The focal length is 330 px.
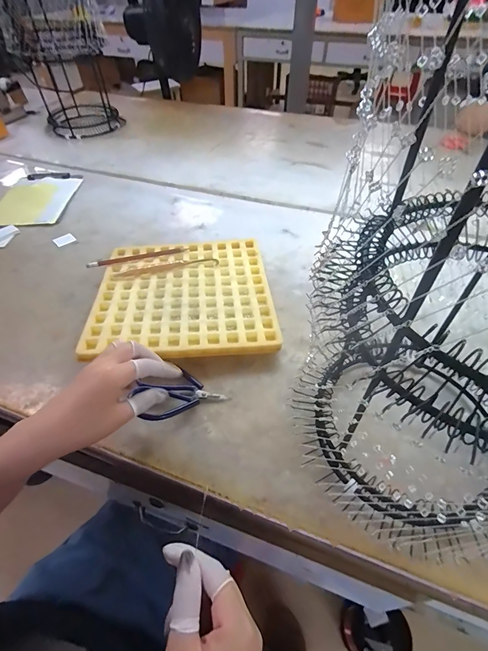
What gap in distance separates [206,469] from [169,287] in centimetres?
26.7

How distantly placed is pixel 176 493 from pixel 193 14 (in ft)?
4.59

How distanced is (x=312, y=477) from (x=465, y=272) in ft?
0.87

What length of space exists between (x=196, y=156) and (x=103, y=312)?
0.54m

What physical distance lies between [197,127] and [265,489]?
0.96m

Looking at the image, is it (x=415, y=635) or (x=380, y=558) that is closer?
(x=380, y=558)

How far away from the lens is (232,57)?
2152 millimetres

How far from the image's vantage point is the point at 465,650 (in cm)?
79.6

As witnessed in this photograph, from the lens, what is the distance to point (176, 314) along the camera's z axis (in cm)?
46.6

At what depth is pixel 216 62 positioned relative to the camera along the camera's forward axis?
2160 millimetres

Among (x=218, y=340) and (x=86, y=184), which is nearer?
(x=218, y=340)

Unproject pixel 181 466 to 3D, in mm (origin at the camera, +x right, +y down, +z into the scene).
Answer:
(-68, 153, 361)

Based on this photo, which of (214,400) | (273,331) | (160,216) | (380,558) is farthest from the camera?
(160,216)

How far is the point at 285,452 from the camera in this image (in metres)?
0.36

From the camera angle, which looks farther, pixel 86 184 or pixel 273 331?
pixel 86 184

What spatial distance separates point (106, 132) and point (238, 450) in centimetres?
91.8

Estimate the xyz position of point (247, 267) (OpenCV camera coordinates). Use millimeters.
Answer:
(5, -95, 546)

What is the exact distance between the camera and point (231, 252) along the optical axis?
1.877ft

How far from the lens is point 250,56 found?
87.97 inches

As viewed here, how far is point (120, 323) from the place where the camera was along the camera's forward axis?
471mm

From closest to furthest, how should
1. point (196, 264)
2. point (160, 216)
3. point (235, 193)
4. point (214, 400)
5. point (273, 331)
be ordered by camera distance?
1. point (214, 400)
2. point (273, 331)
3. point (196, 264)
4. point (160, 216)
5. point (235, 193)

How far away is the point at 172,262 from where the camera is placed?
541mm

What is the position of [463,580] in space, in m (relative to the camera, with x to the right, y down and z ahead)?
(0.186, 0.216, 0.281)
